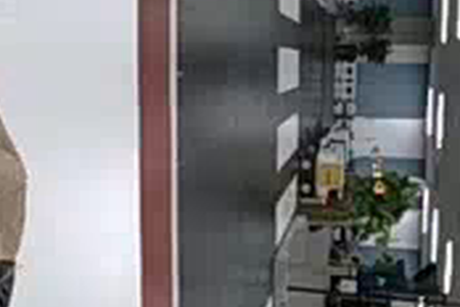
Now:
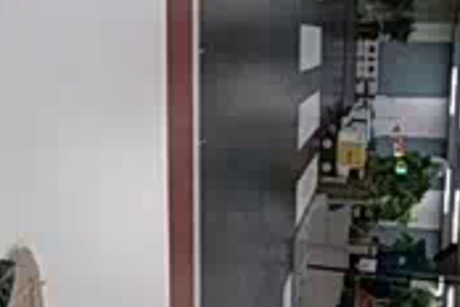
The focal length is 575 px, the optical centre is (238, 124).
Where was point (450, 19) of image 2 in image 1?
[426, 41]
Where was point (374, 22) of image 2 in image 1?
[351, 44]
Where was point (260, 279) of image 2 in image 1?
[239, 299]
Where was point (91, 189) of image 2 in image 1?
[61, 212]
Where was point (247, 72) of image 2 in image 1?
[225, 94]
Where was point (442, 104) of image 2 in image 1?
[420, 125]
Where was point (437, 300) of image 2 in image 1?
out of view
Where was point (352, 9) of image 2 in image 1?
[330, 31]
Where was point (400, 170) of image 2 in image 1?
[379, 191]
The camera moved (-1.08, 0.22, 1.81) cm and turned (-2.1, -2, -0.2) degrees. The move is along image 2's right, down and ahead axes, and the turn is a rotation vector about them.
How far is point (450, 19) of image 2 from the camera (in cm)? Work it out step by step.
In image 1: (426, 41)
Lens distortion: small
Corrected for the turn = (426, 41) rotated by (2.1, 2, 0.2) degrees = (450, 19)
Disparity in x = 450 - 450 = 0 px, too small to triangulate
Depth by eye ≈ 947.1 cm
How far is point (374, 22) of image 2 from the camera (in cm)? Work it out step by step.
In image 1: (351, 44)
Lens distortion: small
Corrected for the turn = (351, 44) rotated by (2.1, 2, 0.2) degrees = (373, 22)
Disparity in x = 373 - 374 = -1 px, too small to triangulate
Depth by eye ≈ 986.2 cm
